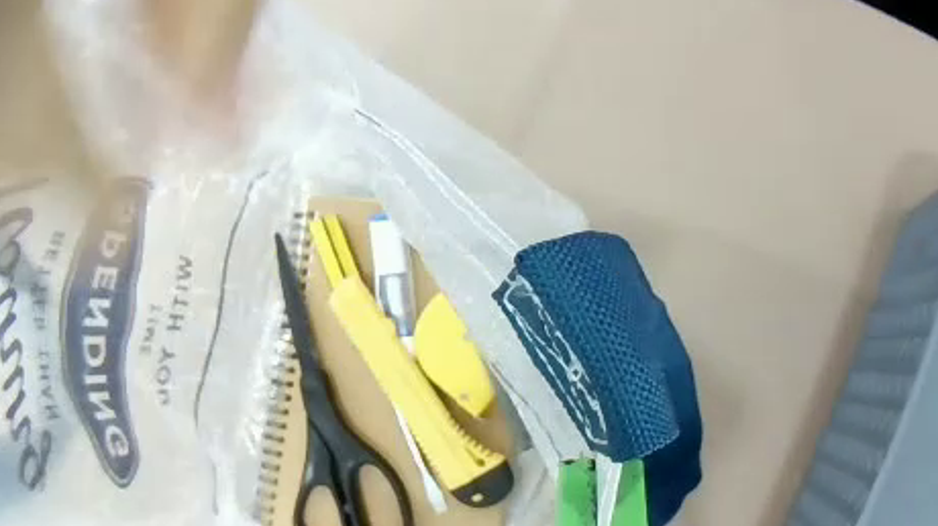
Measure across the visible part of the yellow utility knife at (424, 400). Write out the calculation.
Physical size ≈ 15.5 cm
Endpoints: (312, 238), (495, 503)
Size in pixels = √((495 - 312)² + (503 - 238)²) = 322 px
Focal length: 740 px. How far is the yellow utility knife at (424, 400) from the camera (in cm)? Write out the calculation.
Distance from the camera = focal length × physical size / size in pixels = 740 × 15.5 / 322 = 35.6 cm
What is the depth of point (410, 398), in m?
0.34
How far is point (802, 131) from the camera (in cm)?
36.3
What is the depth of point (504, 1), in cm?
38.4
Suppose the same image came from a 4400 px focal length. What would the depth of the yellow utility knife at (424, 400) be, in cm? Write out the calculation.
Distance from the camera = focal length × physical size / size in pixels = 4400 × 15.5 / 322 = 211.8 cm
